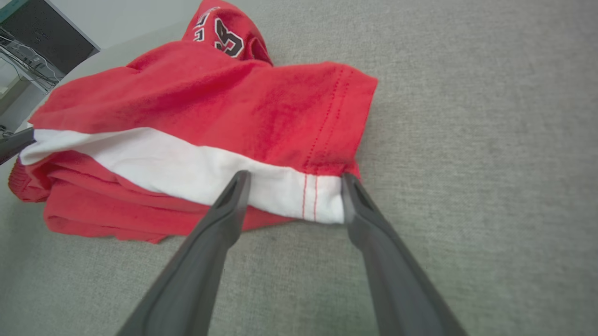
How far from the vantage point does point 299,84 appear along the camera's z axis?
4.58 inches

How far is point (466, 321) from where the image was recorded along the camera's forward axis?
0.085 m

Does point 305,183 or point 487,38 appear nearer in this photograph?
point 305,183

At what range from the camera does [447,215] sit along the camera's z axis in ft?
0.336

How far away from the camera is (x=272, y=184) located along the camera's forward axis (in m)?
0.111

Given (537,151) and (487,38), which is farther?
(487,38)

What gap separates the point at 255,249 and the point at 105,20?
1056 mm

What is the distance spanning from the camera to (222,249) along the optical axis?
2.97 inches

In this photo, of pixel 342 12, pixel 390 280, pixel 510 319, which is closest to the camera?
pixel 390 280

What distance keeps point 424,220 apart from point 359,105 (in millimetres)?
62

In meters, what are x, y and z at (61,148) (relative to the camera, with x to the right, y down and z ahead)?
(-0.150, -0.011, 0.140)

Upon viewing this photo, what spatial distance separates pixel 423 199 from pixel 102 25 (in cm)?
113.1

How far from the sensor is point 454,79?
0.441 ft

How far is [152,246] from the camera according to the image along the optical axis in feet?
0.488

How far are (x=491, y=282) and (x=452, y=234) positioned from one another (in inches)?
0.86

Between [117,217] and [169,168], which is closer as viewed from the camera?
[169,168]

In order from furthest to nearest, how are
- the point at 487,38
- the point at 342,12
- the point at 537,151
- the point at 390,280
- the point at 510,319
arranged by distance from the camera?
1. the point at 342,12
2. the point at 487,38
3. the point at 537,151
4. the point at 510,319
5. the point at 390,280

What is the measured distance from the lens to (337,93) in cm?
11.5

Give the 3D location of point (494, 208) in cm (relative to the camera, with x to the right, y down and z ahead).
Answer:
(8.6, 1.9, 9.8)

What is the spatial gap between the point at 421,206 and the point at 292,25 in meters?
0.207

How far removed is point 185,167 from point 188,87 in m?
0.046

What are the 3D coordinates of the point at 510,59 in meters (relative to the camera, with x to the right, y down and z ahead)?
(0.127, -0.063, 0.131)

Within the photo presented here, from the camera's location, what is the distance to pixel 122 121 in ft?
0.450
